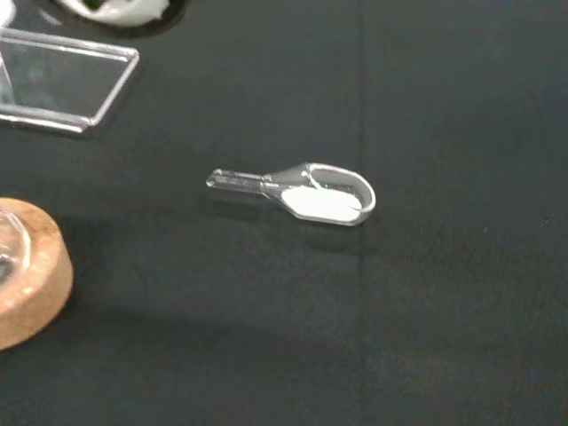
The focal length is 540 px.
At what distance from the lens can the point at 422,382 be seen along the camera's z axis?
274 millimetres

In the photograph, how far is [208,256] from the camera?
1.021 feet

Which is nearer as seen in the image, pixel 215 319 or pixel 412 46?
pixel 215 319

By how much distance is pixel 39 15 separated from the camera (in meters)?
0.455

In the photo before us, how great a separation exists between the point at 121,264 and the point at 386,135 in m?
0.211

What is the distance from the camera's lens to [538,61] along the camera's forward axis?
0.492 m

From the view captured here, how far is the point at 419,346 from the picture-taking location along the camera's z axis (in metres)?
0.288

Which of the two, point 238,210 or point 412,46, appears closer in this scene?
point 238,210

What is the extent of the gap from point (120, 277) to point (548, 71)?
1.327ft

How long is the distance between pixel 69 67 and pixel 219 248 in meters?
0.205

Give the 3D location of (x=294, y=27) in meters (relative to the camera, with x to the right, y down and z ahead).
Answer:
(0.007, -0.166, 0.486)

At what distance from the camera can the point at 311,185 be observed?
33.9 cm

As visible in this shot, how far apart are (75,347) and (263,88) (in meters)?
0.241

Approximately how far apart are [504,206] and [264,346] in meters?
0.193

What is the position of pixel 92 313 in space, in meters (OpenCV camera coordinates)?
(-0.100, 0.051, 0.281)

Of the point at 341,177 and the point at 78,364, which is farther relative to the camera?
the point at 341,177

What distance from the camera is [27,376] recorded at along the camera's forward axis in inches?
10.08

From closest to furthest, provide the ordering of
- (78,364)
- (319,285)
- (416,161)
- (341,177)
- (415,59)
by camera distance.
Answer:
(78,364) < (319,285) < (341,177) < (416,161) < (415,59)

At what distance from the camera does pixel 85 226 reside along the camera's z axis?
1.040 ft

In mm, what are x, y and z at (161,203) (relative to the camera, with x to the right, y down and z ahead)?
(-77, -6, 334)

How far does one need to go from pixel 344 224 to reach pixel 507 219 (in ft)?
0.358

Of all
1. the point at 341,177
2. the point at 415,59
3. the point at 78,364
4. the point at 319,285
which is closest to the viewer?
the point at 78,364

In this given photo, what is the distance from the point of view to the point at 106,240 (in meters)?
0.312
